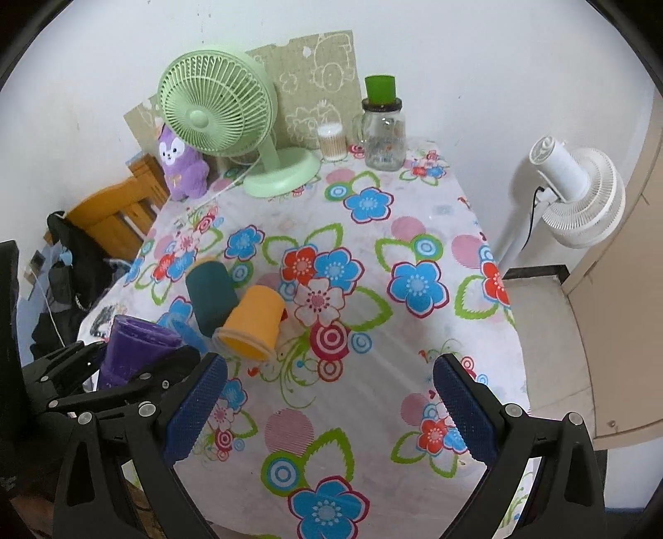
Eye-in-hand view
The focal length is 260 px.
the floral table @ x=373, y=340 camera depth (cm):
29.1
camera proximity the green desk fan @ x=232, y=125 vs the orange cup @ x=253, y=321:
orange cup
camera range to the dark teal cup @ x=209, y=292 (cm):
31.1
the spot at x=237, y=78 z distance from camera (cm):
24.4
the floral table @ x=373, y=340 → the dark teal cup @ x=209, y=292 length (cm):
21.7
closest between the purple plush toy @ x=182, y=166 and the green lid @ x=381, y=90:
green lid
